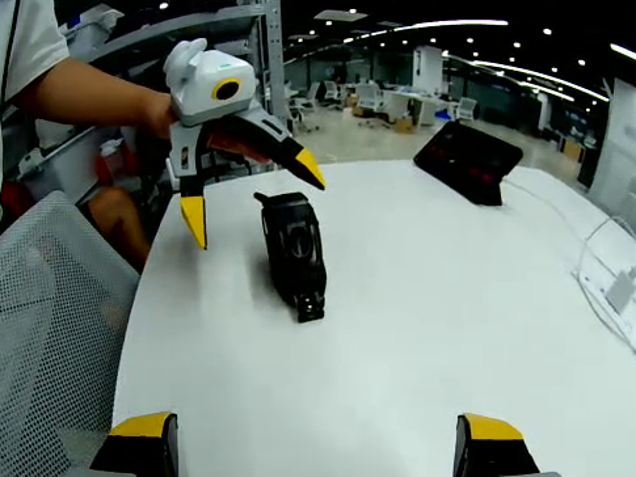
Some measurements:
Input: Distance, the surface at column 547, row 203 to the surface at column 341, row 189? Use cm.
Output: 47.4 cm
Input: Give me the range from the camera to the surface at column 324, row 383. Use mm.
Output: 187 mm
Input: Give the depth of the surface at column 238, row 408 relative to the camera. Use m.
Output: 0.169 m
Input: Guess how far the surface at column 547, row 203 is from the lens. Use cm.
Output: 46.7 cm
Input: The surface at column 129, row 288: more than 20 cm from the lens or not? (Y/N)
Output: Y
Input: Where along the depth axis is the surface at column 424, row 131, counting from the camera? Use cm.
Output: 375.2 cm
